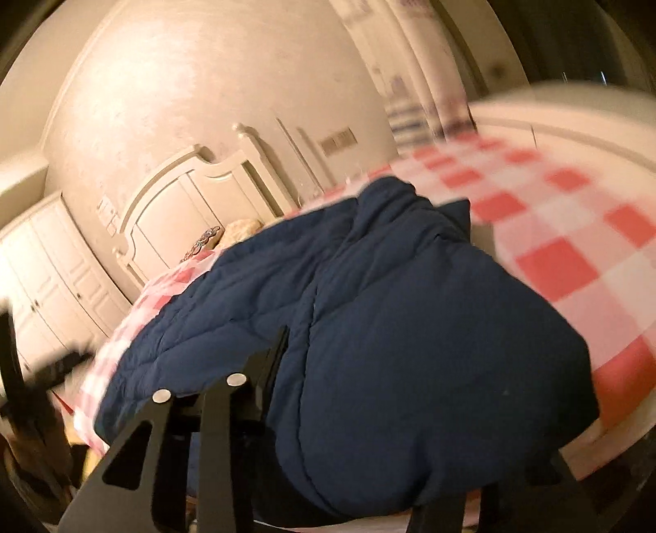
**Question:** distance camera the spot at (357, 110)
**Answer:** I'd say 103.7 centimeters.

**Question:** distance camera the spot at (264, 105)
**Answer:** I'd say 104.0 centimeters.

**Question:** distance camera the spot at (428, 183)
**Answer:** I'd say 34.1 centimeters.

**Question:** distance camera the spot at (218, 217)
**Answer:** I'd say 134.6 centimeters.

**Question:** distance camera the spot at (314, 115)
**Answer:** I'd say 106.0 centimeters.

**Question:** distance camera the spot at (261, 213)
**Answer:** I'd say 131.6 centimeters.

